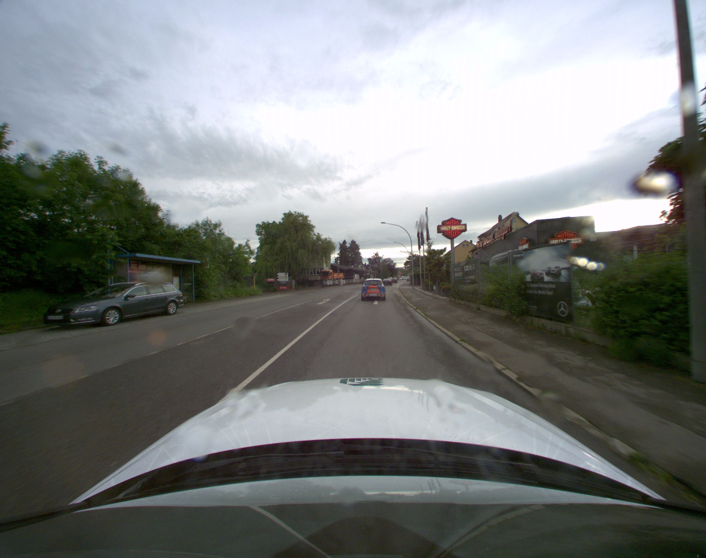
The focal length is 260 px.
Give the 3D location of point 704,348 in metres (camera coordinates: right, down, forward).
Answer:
(4.67, 0.95, 3.55)

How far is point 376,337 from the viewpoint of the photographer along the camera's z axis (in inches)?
261

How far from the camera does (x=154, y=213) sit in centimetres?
1630

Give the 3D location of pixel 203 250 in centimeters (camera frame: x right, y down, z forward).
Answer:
(-1113, -193, 1901)

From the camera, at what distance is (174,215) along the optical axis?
18399 millimetres

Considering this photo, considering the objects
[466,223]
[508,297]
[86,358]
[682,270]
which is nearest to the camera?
[682,270]

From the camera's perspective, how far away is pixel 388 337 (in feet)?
21.8

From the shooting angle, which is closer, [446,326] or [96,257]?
[446,326]

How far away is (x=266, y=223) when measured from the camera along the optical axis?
54369 mm

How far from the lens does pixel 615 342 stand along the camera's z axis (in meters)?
4.40

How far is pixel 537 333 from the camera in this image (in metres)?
6.06

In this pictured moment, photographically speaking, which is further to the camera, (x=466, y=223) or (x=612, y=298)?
(x=466, y=223)

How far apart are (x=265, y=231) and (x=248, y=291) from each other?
23.4m

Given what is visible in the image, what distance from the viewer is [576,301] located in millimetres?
5444

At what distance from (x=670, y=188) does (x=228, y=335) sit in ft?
34.5

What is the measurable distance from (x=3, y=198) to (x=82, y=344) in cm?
903

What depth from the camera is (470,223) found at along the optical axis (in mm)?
16935

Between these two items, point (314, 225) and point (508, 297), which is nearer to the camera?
point (508, 297)

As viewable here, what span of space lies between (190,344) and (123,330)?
3.75 m

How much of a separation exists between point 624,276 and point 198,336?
9172mm

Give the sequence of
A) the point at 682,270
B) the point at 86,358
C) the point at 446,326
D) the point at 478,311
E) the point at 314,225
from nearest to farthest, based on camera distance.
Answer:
the point at 682,270 → the point at 86,358 → the point at 446,326 → the point at 478,311 → the point at 314,225

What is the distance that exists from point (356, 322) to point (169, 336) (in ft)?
17.6

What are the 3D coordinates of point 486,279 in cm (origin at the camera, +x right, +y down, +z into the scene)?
(498, 9, 1028)
